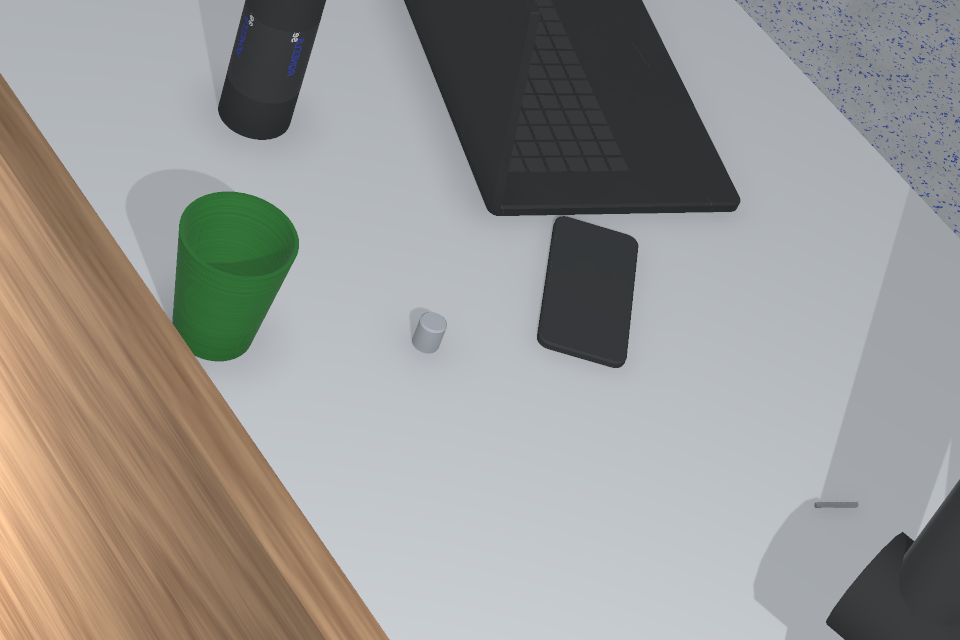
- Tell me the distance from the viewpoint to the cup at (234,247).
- approximately 1.59 metres
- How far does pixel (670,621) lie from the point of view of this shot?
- approximately 1.54 metres
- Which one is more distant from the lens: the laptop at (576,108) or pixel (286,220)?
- the laptop at (576,108)
